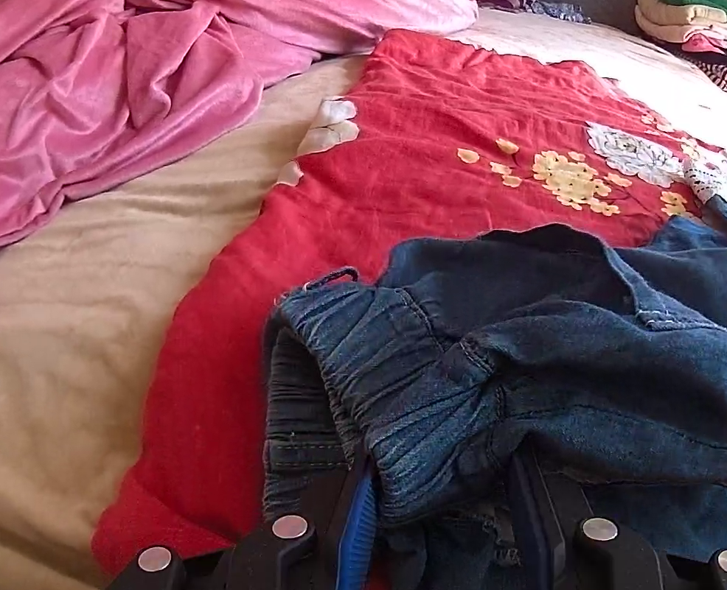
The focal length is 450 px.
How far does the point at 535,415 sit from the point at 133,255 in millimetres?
259

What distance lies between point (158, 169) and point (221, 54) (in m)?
0.159

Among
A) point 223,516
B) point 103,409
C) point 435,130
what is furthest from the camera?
point 435,130

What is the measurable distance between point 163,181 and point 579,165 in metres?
0.345

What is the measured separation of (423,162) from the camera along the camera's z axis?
12.62 inches

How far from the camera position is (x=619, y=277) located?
131 mm

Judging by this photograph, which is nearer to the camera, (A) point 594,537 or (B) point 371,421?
(A) point 594,537

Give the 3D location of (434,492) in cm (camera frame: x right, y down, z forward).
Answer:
(1.6, 4.7, 10.1)

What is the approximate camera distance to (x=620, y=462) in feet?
0.312

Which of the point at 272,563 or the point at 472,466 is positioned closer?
the point at 272,563

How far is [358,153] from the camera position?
317mm

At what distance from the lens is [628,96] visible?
0.563 meters

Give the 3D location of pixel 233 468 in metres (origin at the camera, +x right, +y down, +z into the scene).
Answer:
(-0.047, 0.059, 0.146)

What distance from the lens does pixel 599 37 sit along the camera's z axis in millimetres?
1202

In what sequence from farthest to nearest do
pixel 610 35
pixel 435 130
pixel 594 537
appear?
pixel 610 35
pixel 435 130
pixel 594 537

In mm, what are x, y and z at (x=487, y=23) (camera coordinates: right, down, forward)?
(319, -795, 1109)

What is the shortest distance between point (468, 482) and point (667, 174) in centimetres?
38.6

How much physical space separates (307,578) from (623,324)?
96mm

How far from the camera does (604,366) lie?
0.099 meters

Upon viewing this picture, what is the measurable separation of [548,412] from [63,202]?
0.401 meters

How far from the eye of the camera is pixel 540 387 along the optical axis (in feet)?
0.337

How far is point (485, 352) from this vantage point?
10.6 centimetres
